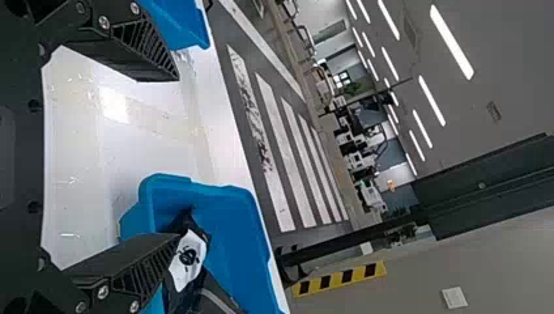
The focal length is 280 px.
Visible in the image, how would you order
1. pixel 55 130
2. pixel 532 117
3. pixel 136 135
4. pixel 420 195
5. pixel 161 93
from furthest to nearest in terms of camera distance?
pixel 532 117
pixel 420 195
pixel 161 93
pixel 136 135
pixel 55 130

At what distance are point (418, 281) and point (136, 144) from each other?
7.426ft

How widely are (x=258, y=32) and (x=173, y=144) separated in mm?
5357

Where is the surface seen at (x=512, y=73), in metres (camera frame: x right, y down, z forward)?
(2.519, -0.890, 3.062)

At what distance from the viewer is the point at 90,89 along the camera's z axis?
0.364 meters

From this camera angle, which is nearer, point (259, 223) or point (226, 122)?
point (259, 223)

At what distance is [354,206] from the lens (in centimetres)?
713.3

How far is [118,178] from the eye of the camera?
347 mm

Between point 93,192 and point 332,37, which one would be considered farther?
point 332,37

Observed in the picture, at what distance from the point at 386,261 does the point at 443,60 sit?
393.5 cm

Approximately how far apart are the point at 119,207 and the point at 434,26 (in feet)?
17.468

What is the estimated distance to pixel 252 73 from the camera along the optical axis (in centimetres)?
387.9

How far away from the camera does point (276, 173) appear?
10.390 feet

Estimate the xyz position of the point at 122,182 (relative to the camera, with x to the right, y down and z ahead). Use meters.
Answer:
(-0.198, 0.033, 0.350)

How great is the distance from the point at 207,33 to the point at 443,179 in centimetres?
147.1

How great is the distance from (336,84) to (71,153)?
7373 millimetres

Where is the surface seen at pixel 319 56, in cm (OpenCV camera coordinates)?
(98.6, -256.0, 734.4)

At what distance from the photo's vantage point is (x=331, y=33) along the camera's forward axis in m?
7.176

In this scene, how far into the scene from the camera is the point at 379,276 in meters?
2.172

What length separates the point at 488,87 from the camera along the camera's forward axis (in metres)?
3.679

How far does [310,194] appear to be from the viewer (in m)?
4.188

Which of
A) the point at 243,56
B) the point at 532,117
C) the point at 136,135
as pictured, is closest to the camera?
the point at 136,135

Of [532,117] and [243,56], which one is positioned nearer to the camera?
[532,117]
